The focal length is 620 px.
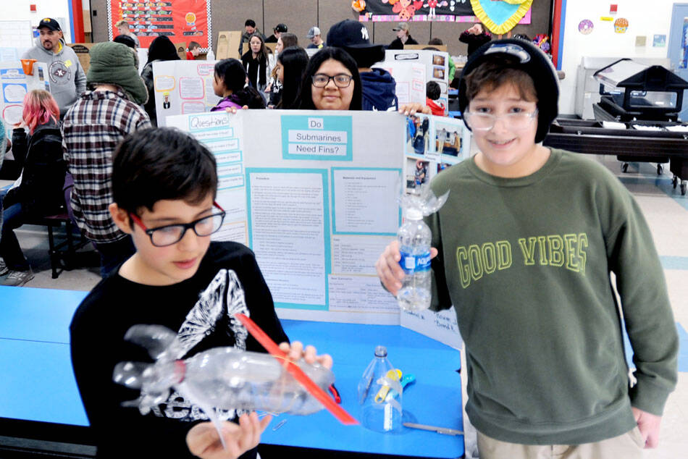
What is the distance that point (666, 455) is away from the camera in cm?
279

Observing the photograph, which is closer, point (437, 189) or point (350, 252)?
point (437, 189)

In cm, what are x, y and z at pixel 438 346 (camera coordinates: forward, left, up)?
(229, -35, -43)

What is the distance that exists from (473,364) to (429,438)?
1.04 ft

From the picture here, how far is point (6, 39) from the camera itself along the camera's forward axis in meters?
13.2

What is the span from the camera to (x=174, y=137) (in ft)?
4.17

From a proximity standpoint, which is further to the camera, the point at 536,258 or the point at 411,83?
the point at 411,83

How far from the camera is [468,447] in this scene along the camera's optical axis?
2236 millimetres

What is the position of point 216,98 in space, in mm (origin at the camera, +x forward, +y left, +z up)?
(6887, 1401, 1449)

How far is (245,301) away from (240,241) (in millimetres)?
999

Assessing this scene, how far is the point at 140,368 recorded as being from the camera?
3.89 ft

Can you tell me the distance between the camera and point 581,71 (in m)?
11.9

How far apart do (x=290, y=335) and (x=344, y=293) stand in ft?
0.87

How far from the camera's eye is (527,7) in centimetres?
1234

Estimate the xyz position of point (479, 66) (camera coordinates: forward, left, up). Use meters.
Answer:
(1.49, -0.32, 0.39)

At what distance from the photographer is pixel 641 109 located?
758 cm

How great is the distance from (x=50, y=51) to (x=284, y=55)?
4745 mm

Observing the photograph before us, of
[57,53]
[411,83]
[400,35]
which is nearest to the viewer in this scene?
[411,83]

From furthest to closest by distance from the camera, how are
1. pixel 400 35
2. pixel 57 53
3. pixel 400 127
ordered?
pixel 400 35 > pixel 57 53 > pixel 400 127

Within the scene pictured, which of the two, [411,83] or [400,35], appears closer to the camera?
[411,83]

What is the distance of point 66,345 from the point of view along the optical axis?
2344 mm

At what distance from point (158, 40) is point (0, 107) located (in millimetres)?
1916

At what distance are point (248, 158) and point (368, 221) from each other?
52 centimetres
